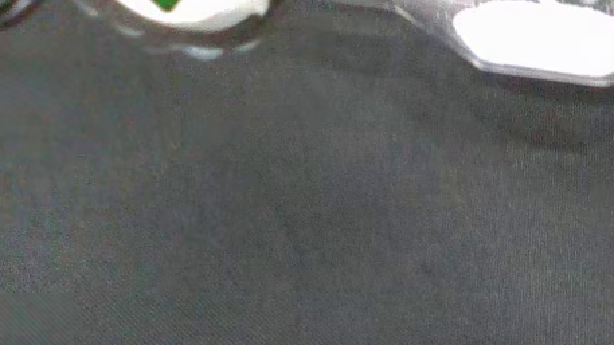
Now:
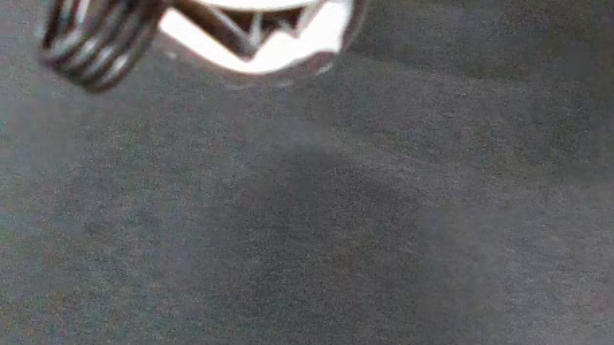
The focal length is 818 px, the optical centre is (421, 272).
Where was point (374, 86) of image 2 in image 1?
[552, 170]
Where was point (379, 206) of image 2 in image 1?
[566, 255]
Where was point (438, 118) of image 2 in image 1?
[598, 191]
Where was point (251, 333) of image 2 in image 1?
[498, 343]
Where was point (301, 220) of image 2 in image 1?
[517, 267]
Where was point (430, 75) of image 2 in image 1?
[589, 160]
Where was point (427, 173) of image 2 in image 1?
[595, 230]
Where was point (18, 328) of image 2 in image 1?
[359, 344]
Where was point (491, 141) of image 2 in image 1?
out of view
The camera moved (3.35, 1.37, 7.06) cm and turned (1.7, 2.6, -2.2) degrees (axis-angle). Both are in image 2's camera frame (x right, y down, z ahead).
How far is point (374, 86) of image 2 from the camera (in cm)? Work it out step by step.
Same point in image 1: (552, 170)
Lens distortion: small
Without the rotation = (552, 170) rotated by (-1.7, -2.6, 2.2) degrees = (517, 199)
Disparity in x = 517 - 374 = 143 px
Pixels from centre = 517 - 421 = 96 px
Depth = (focal length · move right - pixels from centre · move ahead) / disparity = (818 · 3.35 - 96 · 7.06) / 143 = (2740.3 - 677.76) / 143 = 2062.54 / 143 = 14.4 cm
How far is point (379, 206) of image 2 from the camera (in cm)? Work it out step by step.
Same point in image 1: (566, 255)
Lens distortion: small
Without the rotation = (566, 255) rotated by (-1.7, -2.6, 2.2) degrees = (528, 284)
Disparity in x = 528 - 379 = 149 px
Pixels from centre = 528 - 421 = 107 px
Depth = (focal length · move right - pixels from centre · move ahead) / disparity = (818 · 3.35 - 107 · 7.06) / 149 = (2740.3 - 755.42) / 149 = 1984.88 / 149 = 13.3 cm
